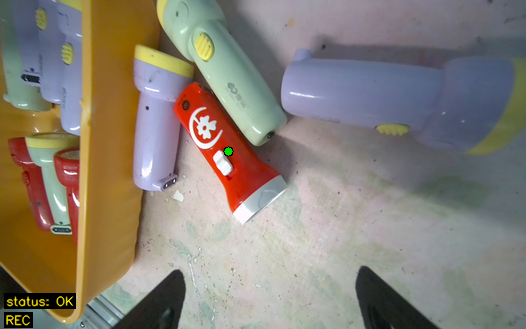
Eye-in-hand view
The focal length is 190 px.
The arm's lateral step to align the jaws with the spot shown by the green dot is 30 mm to the left.
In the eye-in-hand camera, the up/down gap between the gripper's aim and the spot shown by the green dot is 36 mm up.
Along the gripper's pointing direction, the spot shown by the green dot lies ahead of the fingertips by 73 mm.
